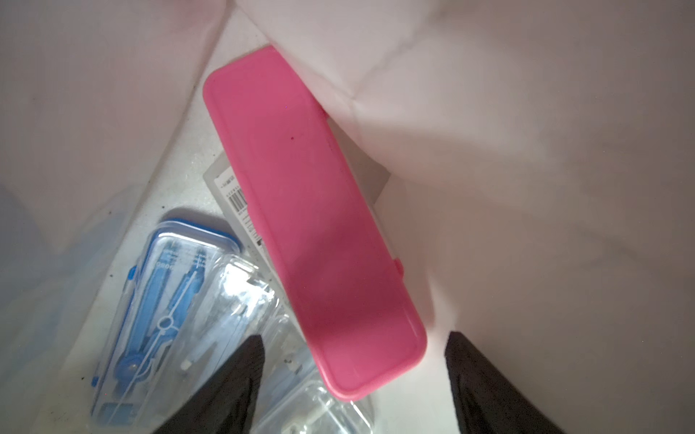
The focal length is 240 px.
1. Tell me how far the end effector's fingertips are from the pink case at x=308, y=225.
roughly 0.050 m
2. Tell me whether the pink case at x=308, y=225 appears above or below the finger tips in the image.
above
